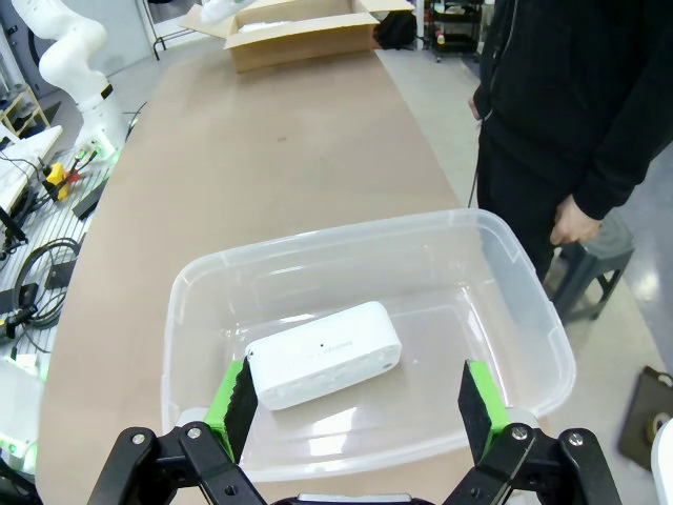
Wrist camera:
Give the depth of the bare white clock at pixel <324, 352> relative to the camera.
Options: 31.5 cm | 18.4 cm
31.5 cm

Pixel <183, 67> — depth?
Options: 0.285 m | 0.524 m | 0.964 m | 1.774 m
0.964 m

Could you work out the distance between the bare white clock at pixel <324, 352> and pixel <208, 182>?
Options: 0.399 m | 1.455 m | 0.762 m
0.399 m

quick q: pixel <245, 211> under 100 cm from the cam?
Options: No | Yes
Yes

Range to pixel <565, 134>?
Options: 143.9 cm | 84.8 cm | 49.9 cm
49.9 cm

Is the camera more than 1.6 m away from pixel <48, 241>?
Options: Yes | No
No

